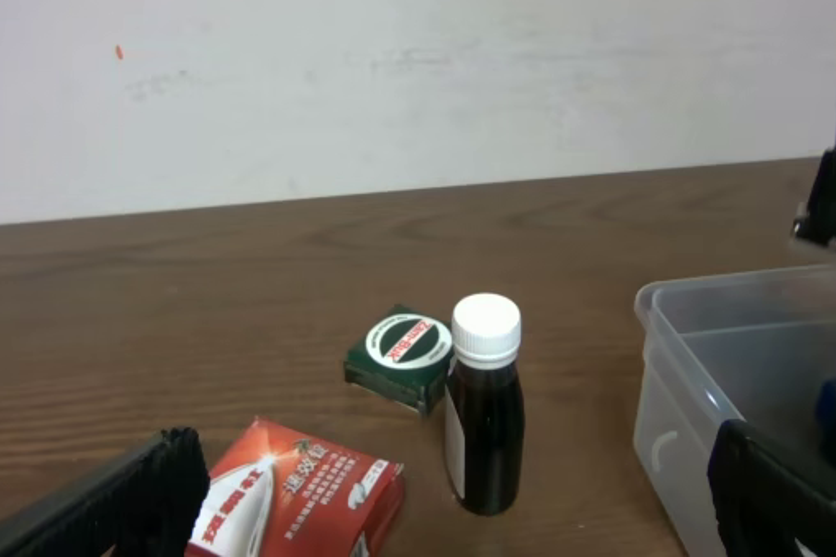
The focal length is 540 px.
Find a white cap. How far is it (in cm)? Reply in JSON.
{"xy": [485, 321], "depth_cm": 22.5}
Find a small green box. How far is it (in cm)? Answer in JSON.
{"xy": [398, 360], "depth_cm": 33.5}
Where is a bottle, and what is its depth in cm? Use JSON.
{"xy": [485, 400], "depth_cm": 23.5}
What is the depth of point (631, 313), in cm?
41.2
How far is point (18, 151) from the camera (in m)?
0.533
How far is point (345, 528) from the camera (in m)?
0.230
